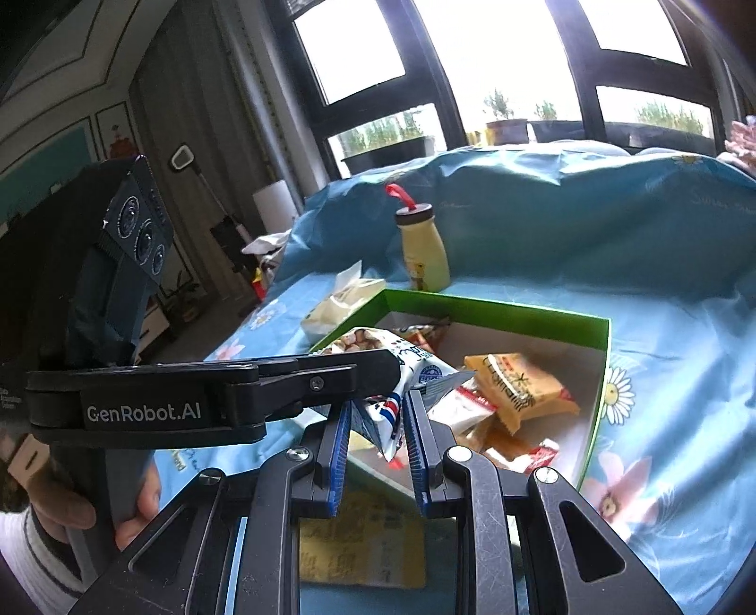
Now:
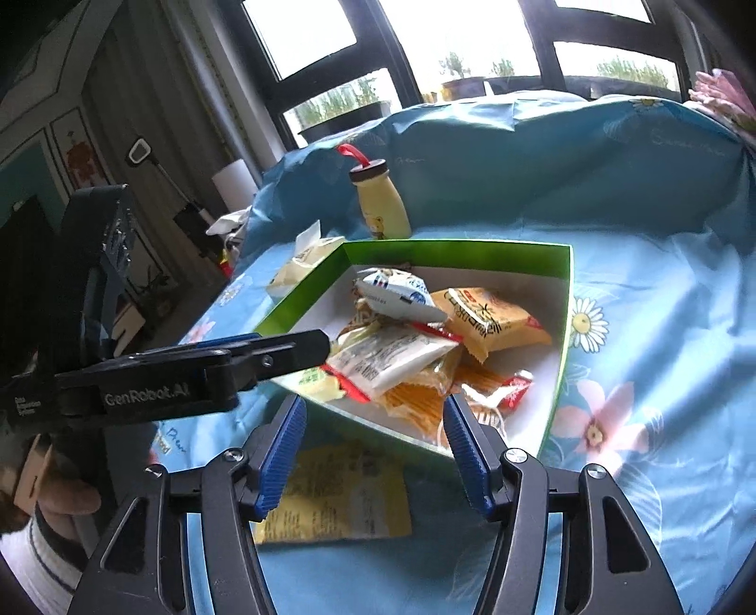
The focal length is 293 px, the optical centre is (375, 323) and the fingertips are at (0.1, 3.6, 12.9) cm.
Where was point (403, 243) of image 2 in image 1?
[444, 299]
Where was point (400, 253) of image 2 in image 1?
[441, 308]
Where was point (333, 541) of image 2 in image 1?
[347, 586]
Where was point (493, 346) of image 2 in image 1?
[524, 415]
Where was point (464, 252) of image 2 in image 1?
[505, 315]
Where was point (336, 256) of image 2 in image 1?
[376, 302]
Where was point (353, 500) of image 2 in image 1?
[372, 549]
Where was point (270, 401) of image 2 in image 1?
[295, 439]
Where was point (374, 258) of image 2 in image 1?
[414, 308]
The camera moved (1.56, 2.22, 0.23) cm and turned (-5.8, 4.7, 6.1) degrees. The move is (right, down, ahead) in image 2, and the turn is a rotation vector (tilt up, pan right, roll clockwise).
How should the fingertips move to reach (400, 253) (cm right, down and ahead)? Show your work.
In image 1: (441, 308)
Lens distortion: small
With the camera's turn undone = (441, 308) rotated by (5.8, -4.7, -6.1) degrees = (413, 273)
Shift in y = 273 - 253 = 20 px
Pixels from centre = 273 - 323 = -50 px
Depth = (focal length * move down - pixels from centre * move ahead) / shift = (293 * 2.22 - (-50) * 0.23) / 20 = (650.46 - (-11.5)) / 20 = 661.96 / 20 = 33.1 cm
Right of the camera ~ 3.0 cm
Down from the camera ~ -8.1 cm
Offset = (right, down, depth) - fingertips = (3.0, -8.1, 33.1) - (0.1, 3.6, 12.9) = (2.9, -11.7, 20.2) cm
Is that point where the fingertips would close? no
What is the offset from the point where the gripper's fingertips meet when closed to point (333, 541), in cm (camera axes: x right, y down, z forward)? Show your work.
In image 1: (347, 586)
Lens distortion: too large to triangulate
Depth by eye ~ 16.6 cm
Right of the camera ~ -3.0 cm
Down from the camera ~ 15.7 cm
Offset = (right, down, depth) - fingertips = (-3.0, 15.7, 16.6) - (0.1, 3.6, 12.9) = (-3.1, 12.1, 3.7) cm
Is that point where the fingertips would close? no
